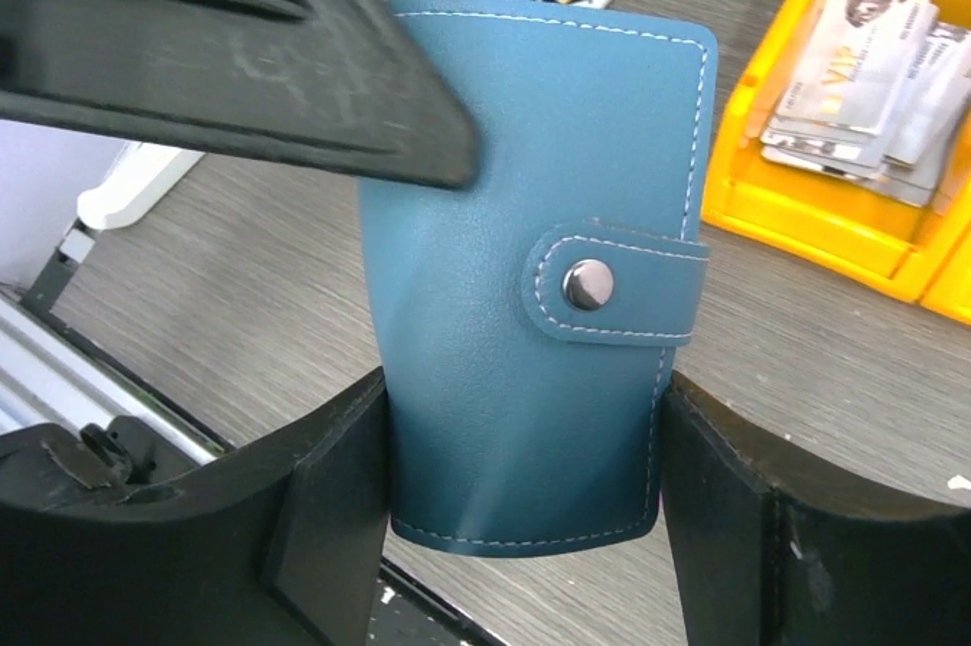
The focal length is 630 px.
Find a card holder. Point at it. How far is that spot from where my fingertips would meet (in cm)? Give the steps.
Where the fingertips would meet: pixel (525, 383), depth ~ 14.9 cm
Card holder: pixel (534, 270), depth ~ 11.0 cm
Forward = object depth - fingertip depth = 11.0 - 14.9 = -3.9 cm
Right of the fingertips ~ 0.2 cm
Down from the fingertips ~ -2.5 cm
Straight-line distance = sqrt(forward**2 + right**2 + down**2) = sqrt((-3.9)**2 + 0.2**2 + (-2.5)**2) = 4.6 cm
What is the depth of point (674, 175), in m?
0.118
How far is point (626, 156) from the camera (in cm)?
11.5
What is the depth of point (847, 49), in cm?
34.5
